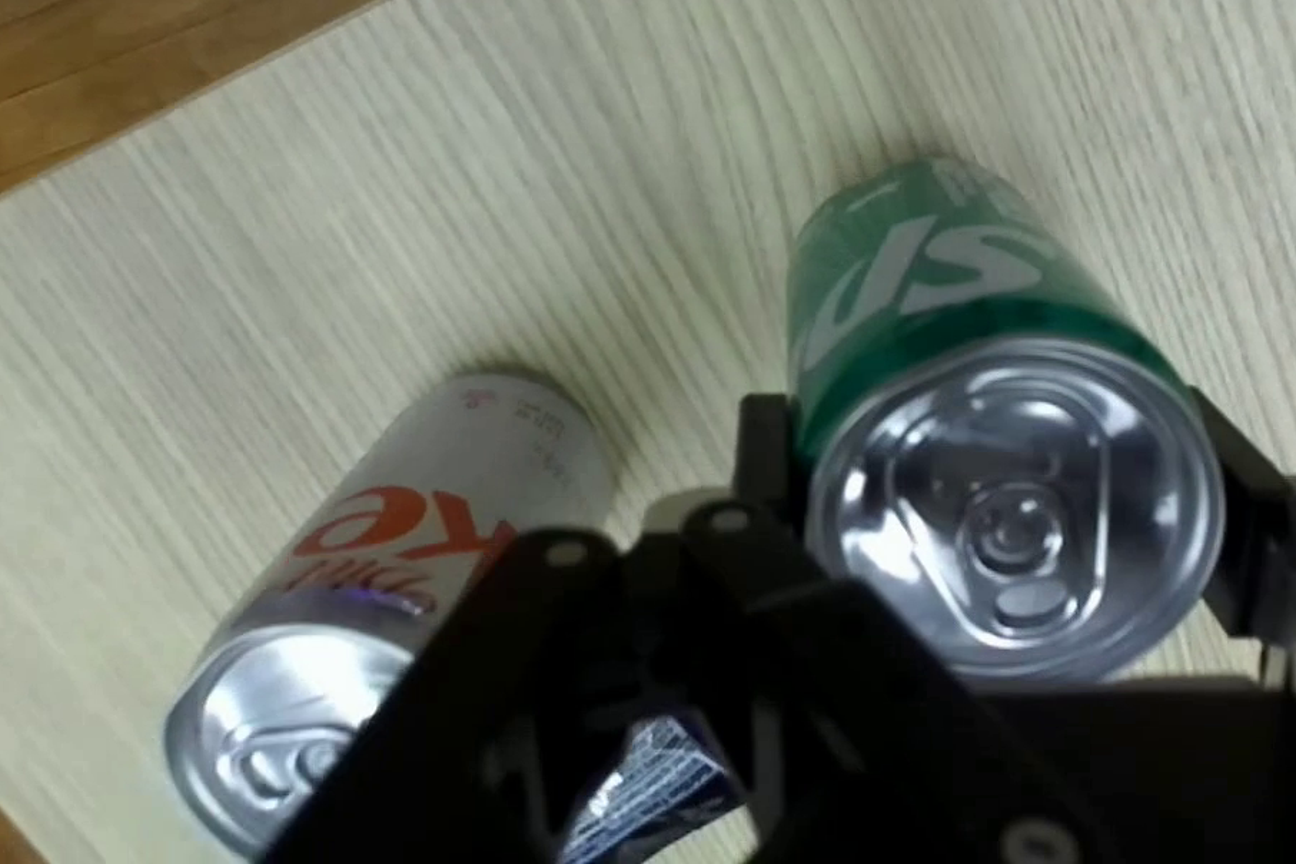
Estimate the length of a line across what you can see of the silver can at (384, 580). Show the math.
Physical span ~ 10.9 cm
Edges: (174, 784), (570, 401)
Span in the image = sqrt((570 - 174)**2 + (784 - 401)**2) = 551 px
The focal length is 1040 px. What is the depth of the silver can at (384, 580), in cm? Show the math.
Depth = focal length * physical span / span in the image = 1040 * 10.9 / 551 = 20.6 cm
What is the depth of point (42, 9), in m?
0.936
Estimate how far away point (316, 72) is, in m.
0.233
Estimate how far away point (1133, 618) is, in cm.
14.2
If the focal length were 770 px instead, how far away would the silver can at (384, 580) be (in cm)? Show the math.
Depth = focal length * physical span / span in the image = 770 * 10.9 / 551 = 15.2 cm
